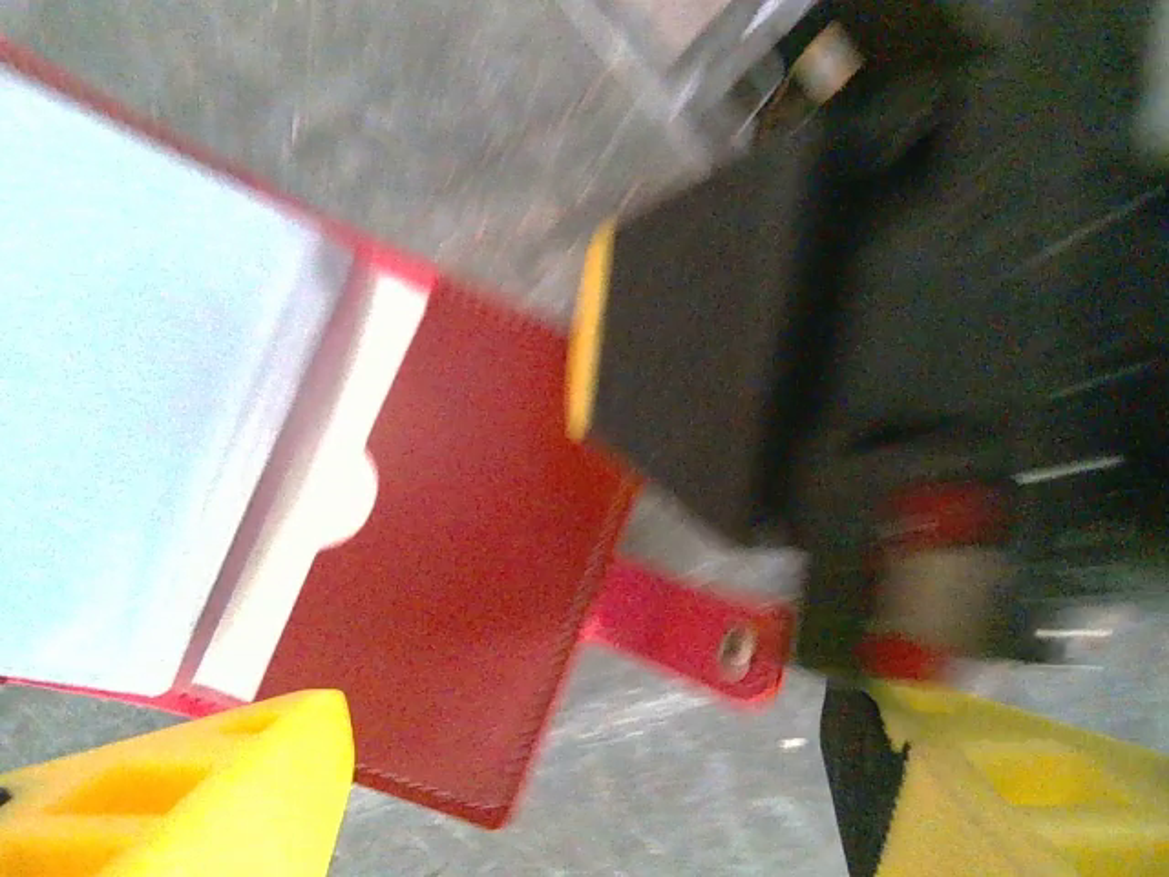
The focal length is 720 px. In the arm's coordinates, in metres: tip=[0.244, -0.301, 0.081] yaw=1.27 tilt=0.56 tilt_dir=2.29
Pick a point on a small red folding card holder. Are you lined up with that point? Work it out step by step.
Small red folding card holder: at (466, 585)
Going straight down, the gripper lands at: (492, 603)
Offset right in the image ≈ -0.006 m
Offset up in the image ≈ 0.005 m
Image right, in the arm's axes = (cos(yaw), sin(yaw)) = (cos(1.27), sin(1.27)) = (0.296, 0.955)
Image up, in the arm's axes = (-sin(yaw), cos(yaw)) = (-0.955, 0.296)
Move = offset right × image right + offset up × image up = -0.006 × (0.296, 0.955) + 0.005 × (-0.955, 0.296) = (-0.007, -0.004) m
Goal = tip + move = (0.244, -0.301) + (-0.007, -0.004) = (0.237, -0.305) m
Length of the move = √((-0.007)² + (-0.004)²) = 0.008 m
Lined up (within 0.02 m)? 0.008 < 0.02, so yes
